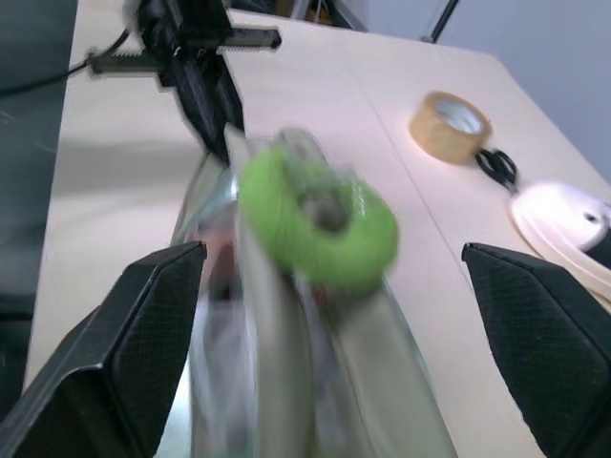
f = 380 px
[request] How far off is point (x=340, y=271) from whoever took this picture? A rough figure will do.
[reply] Approximately 13 centimetres.
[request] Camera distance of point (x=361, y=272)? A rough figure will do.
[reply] That's 13 centimetres.
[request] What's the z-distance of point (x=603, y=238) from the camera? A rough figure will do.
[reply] Roughly 42 centimetres from the viewpoint.
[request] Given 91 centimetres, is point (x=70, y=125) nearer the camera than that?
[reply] yes
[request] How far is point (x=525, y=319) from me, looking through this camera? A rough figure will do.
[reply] Looks like 7 centimetres.
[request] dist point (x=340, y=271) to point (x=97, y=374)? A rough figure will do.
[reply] Somewhere around 9 centimetres.
